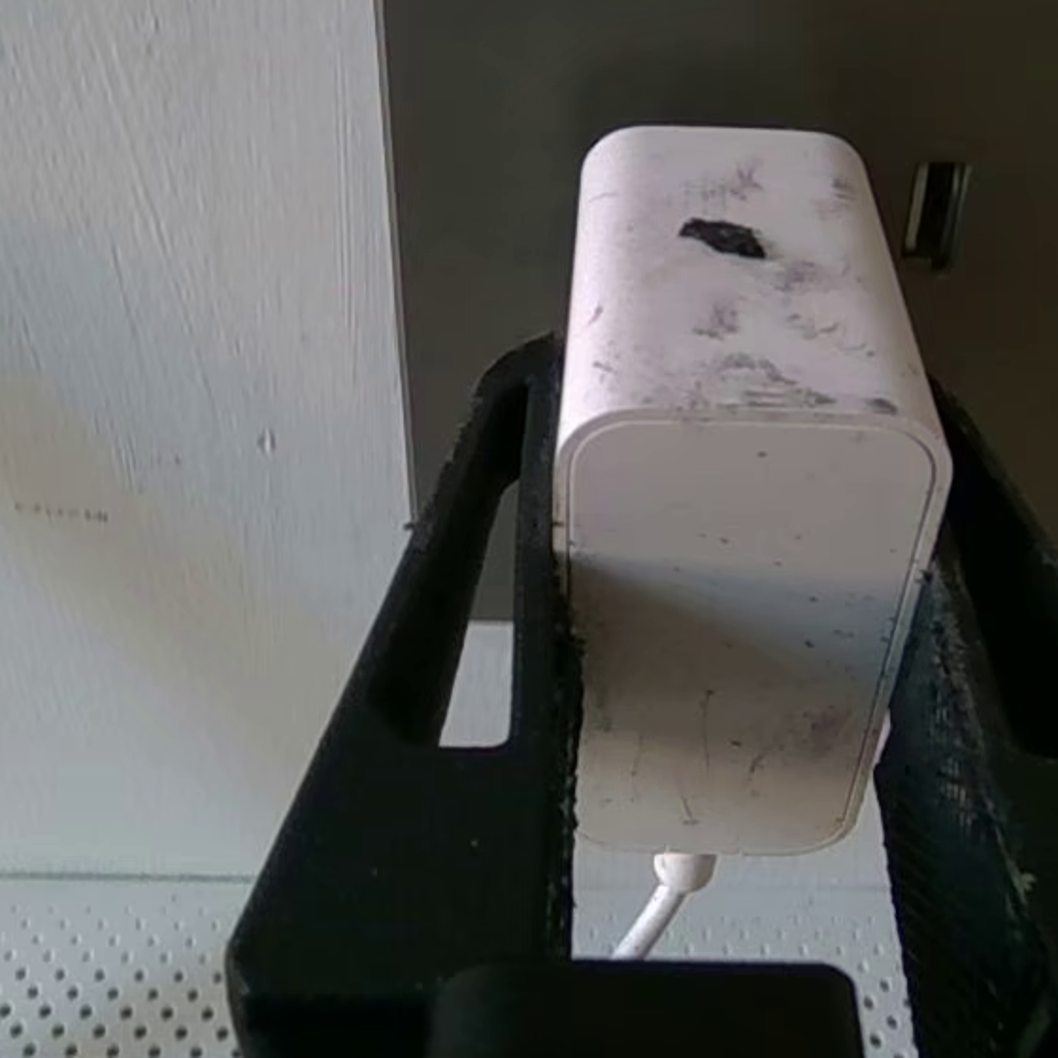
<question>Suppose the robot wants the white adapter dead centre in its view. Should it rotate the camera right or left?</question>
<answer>right</answer>
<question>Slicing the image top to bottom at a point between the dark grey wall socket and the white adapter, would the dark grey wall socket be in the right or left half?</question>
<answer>left</answer>
